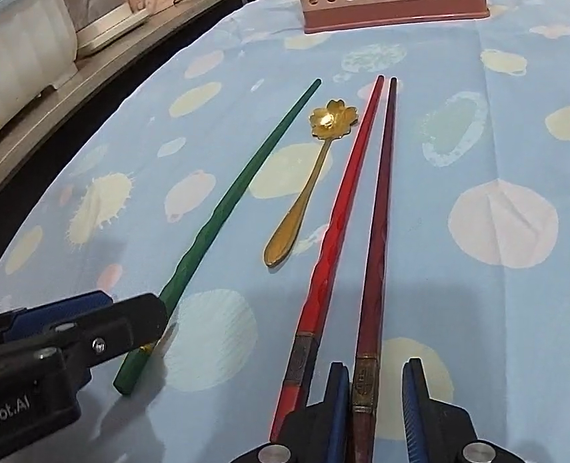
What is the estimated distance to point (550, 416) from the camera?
0.09 m

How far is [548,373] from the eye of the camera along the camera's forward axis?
10.1cm

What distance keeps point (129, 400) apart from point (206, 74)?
12.83 inches

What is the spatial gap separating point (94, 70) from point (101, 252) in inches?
14.79

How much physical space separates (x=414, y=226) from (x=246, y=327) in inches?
3.08

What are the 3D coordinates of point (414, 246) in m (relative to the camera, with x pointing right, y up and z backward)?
(0.050, -0.006, -0.154)

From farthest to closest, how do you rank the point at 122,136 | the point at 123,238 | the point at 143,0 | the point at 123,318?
the point at 143,0
the point at 122,136
the point at 123,238
the point at 123,318

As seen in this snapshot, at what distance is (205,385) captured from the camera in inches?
5.67

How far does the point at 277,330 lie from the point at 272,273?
2.9 centimetres

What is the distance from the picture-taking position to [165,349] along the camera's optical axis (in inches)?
6.45

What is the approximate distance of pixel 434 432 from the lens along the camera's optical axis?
0.08m

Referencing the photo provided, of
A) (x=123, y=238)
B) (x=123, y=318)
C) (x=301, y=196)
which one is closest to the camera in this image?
(x=123, y=318)

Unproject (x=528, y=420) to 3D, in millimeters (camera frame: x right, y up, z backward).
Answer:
(68, -54, -94)

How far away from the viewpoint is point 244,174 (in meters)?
0.23

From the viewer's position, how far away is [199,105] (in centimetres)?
33.7

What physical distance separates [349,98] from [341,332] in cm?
17.1

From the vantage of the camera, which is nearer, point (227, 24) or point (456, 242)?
point (456, 242)

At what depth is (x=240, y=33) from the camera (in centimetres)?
46.4

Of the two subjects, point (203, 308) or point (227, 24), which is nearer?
point (203, 308)

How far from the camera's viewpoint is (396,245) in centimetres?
15.8

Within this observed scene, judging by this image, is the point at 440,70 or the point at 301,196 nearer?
the point at 301,196

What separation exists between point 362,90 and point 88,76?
395 mm

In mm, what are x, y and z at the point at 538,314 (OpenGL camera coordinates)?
(82, -27, -115)
